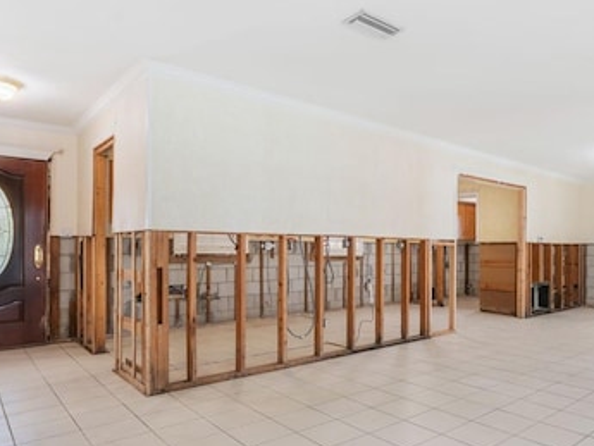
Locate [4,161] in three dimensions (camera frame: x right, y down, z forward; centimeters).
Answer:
(-338, -70, 659)

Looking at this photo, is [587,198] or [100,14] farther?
[587,198]

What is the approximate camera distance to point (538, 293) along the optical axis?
8.74 meters

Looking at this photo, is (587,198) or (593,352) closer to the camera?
(593,352)

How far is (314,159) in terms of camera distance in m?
5.46

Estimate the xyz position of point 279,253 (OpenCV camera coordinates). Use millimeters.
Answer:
(-138, 341, 5234)

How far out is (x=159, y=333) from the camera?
442 cm

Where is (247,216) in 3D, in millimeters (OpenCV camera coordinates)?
(-440, -53, 4924)

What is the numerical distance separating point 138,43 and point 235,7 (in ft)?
3.43

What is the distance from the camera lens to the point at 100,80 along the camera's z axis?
499 cm

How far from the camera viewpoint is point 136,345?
4.82 m

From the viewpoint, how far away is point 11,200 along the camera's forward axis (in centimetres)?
662

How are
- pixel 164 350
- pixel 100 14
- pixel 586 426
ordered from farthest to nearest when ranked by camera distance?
pixel 164 350
pixel 100 14
pixel 586 426

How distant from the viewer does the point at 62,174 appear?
691 cm

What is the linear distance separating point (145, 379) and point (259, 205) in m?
1.88

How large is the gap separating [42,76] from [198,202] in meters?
1.81

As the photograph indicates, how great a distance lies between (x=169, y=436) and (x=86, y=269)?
3.53 metres

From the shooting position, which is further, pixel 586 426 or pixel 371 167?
pixel 371 167

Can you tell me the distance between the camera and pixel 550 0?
2.88 metres

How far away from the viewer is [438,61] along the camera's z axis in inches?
156

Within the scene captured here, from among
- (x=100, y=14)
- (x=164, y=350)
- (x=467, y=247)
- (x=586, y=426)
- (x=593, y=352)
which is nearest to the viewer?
(x=586, y=426)

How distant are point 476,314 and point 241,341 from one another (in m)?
5.92

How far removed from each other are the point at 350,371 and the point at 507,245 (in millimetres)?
5475
